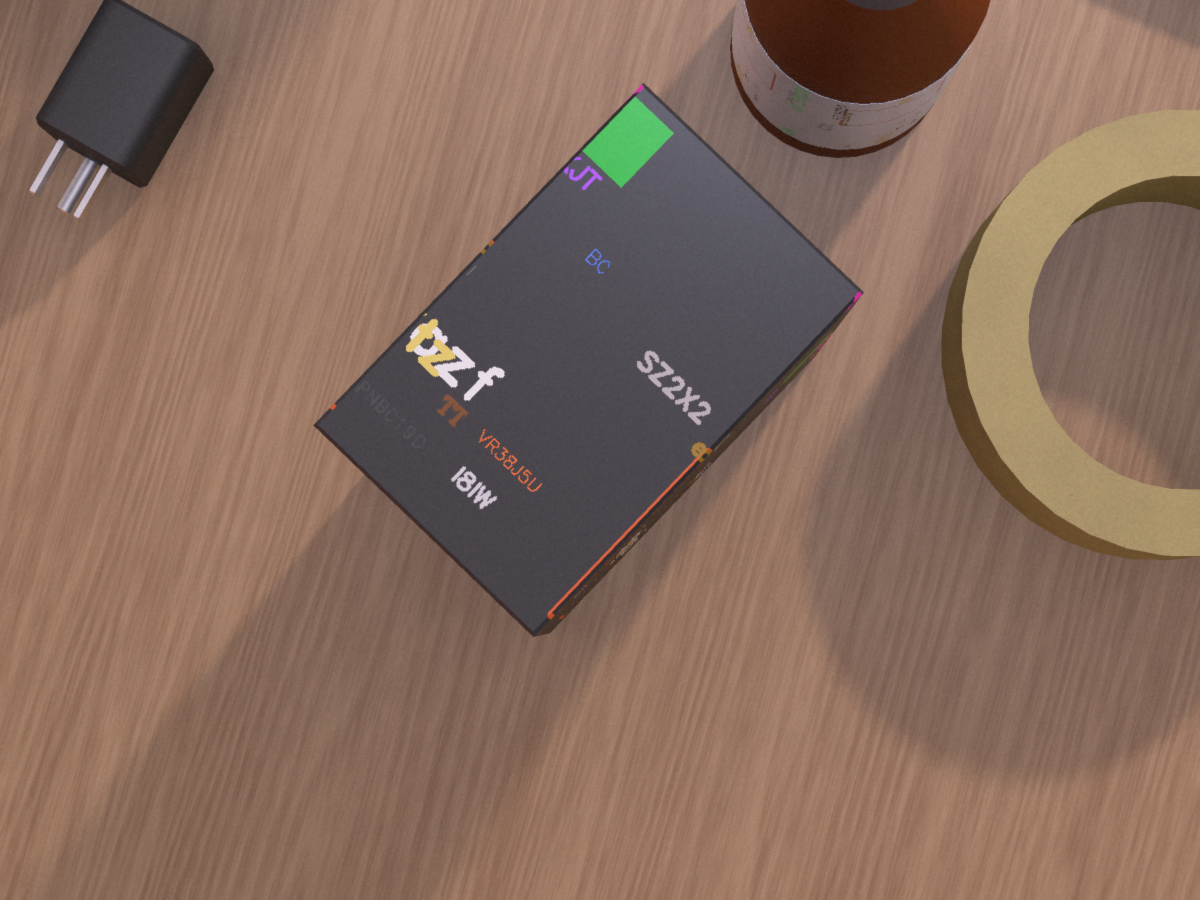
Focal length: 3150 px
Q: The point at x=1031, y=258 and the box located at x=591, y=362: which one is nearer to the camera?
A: box located at x=591, y=362
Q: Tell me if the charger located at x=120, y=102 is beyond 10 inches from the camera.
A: yes
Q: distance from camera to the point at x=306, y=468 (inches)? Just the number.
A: 31.8
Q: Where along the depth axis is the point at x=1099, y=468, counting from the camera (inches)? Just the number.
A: 29.8
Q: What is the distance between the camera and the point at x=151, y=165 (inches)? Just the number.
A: 31.4
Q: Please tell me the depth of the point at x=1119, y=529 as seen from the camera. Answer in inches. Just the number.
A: 29.8
